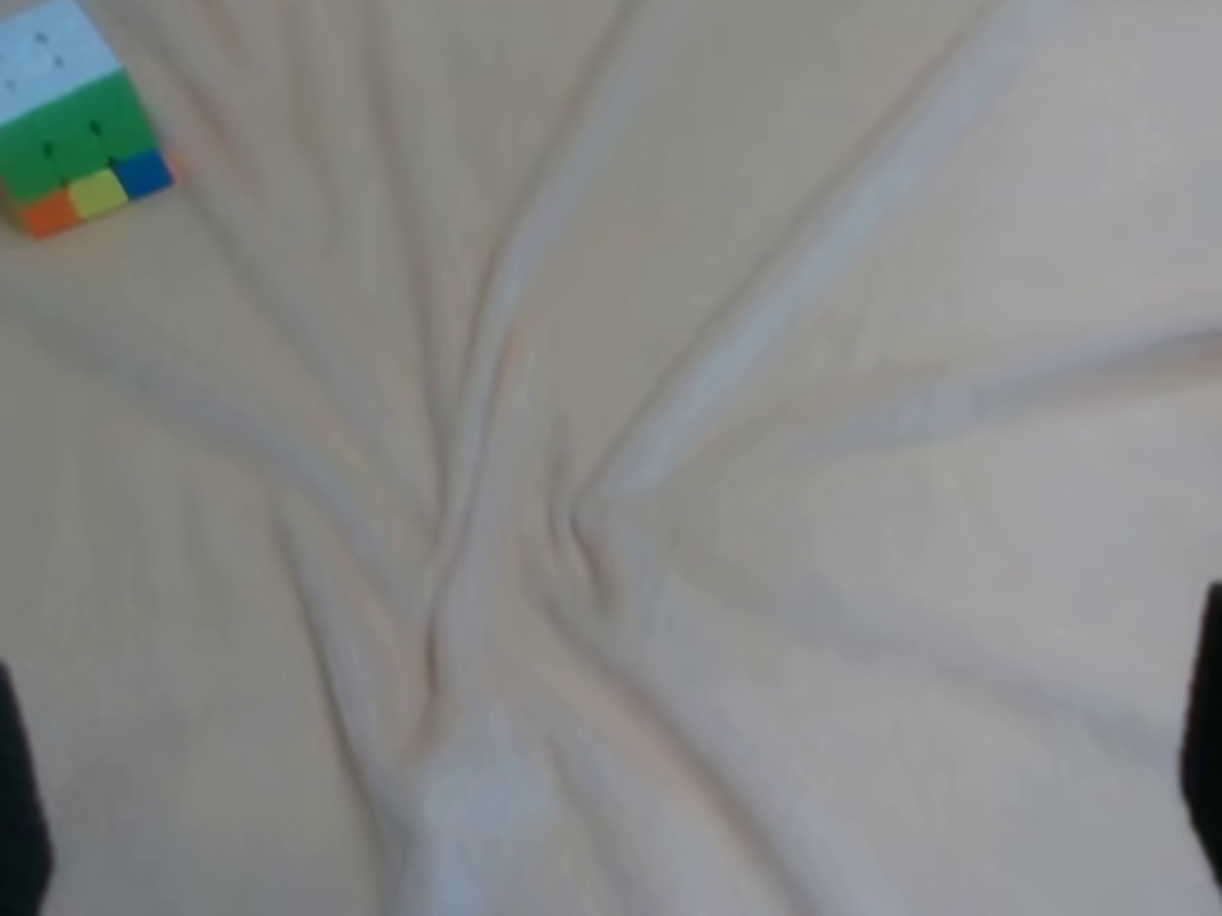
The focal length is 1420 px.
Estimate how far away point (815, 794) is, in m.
0.386
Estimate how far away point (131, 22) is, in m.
0.599
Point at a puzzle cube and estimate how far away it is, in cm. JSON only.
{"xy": [61, 112], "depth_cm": 50.1}
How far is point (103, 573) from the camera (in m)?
0.442
